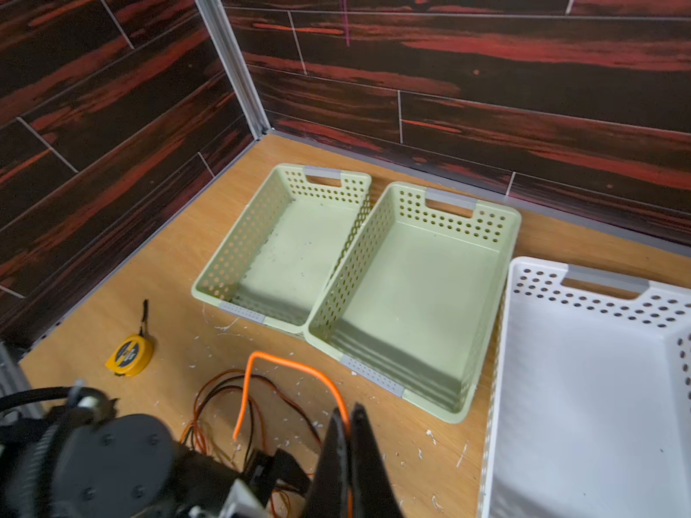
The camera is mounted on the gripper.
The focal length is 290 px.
220 mm — is the white basket near (x=502, y=358) closer than that to the camera? Return a boolean.

false

Using depth, how far is the white basket near (x=502, y=358) from the yellow tape measure near (x=130, y=354)?

It's about 553 mm.

Distance from the surface at (x=30, y=365) to the surface at (x=266, y=330)?

The distance is about 449 mm.

Tell me how far into the scene the yellow tape measure near (x=130, y=354) sits, measured from the camera.

Depth: 481 mm.

distance camera the surface at (x=327, y=332)

Depth: 434 mm.

Give me the depth of the surface at (x=619, y=74).

It's roughly 345 mm from the lens.

